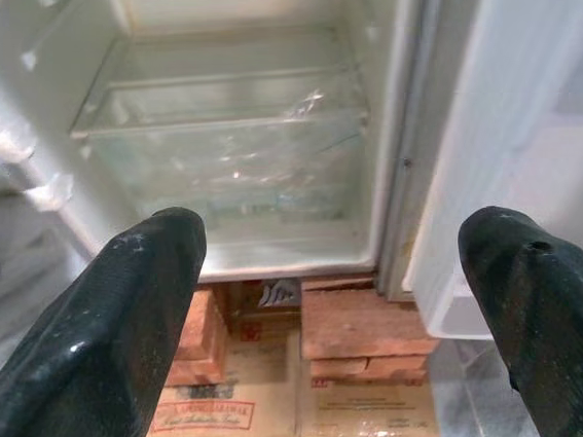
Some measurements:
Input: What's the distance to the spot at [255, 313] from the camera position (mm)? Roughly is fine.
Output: Approximately 911 millimetres
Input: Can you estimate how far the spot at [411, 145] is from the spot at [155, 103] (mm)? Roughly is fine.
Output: Approximately 416 millimetres
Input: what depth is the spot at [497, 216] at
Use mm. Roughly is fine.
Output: Approximately 91 millimetres
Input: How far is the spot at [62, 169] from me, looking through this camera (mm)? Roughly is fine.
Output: Approximately 515 millimetres
